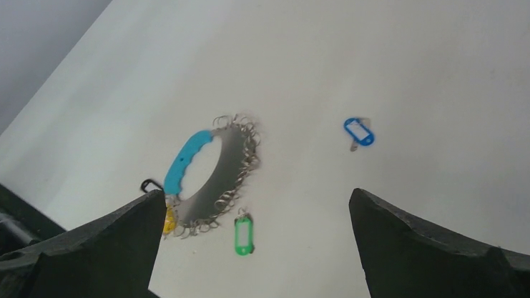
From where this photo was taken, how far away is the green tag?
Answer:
389 mm
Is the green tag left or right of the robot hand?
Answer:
left
